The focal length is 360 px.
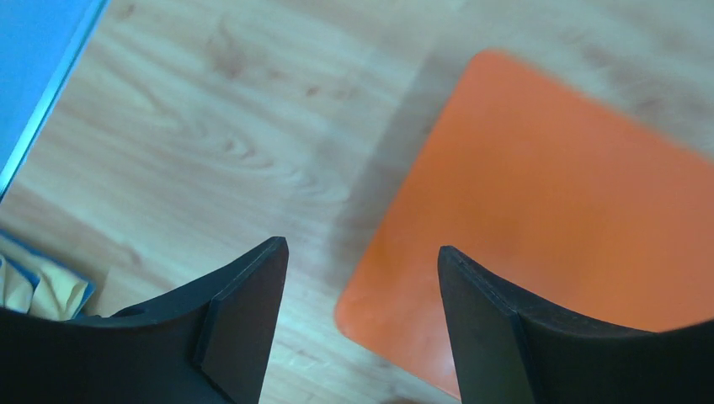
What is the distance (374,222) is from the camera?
0.284m

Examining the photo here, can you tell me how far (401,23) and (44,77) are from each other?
1.053 ft

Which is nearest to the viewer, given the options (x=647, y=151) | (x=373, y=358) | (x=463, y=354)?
(x=463, y=354)

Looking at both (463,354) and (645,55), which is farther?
(645,55)

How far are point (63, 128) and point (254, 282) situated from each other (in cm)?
28.5

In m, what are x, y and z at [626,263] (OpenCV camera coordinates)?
(0.159, 0.035, 0.217)

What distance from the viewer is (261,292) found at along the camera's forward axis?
11.4 cm

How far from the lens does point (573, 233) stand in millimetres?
219

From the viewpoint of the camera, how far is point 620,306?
0.216 m

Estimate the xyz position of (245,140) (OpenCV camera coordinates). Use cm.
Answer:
(-9.3, -5.1, 28.5)

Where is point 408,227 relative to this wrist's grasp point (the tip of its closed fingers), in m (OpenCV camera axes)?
(0.028, -0.005, 0.071)

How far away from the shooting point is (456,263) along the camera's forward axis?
120 millimetres

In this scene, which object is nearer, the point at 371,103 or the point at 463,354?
the point at 463,354

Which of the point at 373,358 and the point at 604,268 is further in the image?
the point at 373,358

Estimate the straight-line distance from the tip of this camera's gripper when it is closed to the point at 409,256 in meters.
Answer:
0.075

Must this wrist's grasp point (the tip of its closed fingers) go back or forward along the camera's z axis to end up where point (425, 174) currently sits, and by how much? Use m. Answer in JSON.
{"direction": "forward", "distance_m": 0.074}

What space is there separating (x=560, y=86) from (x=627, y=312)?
0.468ft

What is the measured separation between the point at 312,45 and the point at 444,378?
25.7 centimetres

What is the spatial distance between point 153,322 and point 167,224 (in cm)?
24.9

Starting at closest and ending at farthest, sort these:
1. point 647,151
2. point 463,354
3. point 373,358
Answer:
point 463,354, point 647,151, point 373,358

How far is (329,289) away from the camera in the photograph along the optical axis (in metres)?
0.282

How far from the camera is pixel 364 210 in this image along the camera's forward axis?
284 mm

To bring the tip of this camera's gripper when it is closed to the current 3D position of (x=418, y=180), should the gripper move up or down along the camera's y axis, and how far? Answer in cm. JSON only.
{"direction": "up", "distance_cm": 3.4}

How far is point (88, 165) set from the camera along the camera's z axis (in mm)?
283

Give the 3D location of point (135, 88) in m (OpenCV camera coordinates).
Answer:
(-0.181, -0.093, 0.286)

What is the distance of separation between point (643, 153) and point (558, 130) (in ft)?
0.168

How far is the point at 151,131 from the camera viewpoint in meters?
0.285
